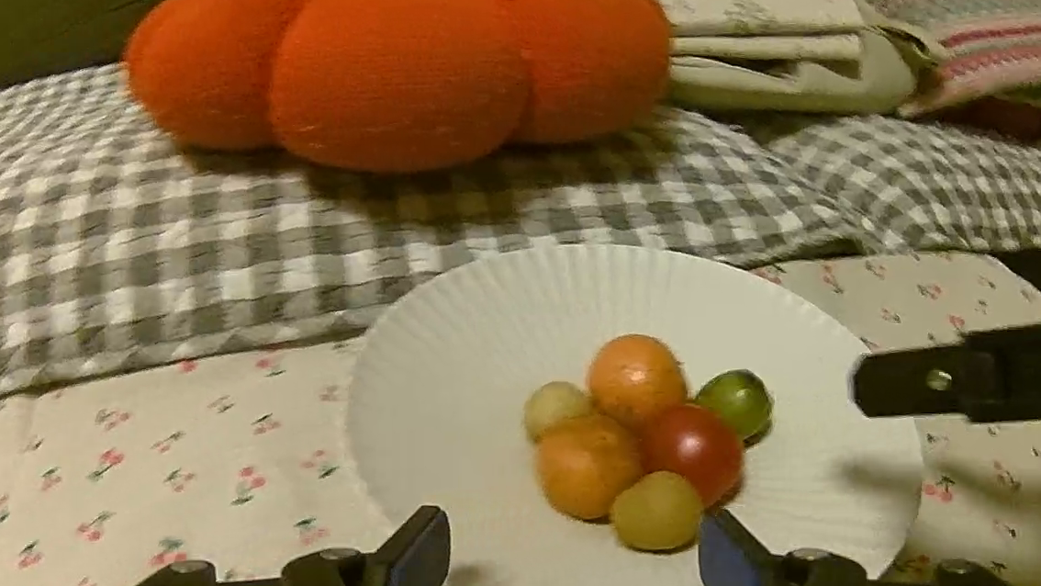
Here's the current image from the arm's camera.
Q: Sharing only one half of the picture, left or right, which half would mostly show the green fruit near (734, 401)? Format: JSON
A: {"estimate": "right"}
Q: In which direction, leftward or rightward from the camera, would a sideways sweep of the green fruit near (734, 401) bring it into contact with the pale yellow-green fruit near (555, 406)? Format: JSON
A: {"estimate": "leftward"}
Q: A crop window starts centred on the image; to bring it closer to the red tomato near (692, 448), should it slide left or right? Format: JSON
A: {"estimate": "right"}
